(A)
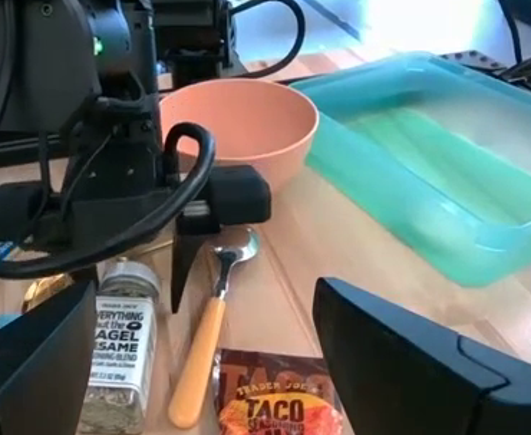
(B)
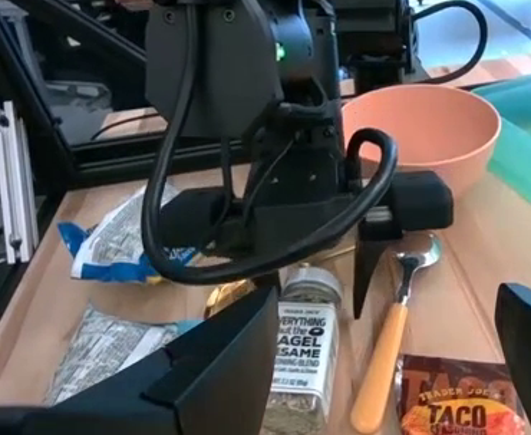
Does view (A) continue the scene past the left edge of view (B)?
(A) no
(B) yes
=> A
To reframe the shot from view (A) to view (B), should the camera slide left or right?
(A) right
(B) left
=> B
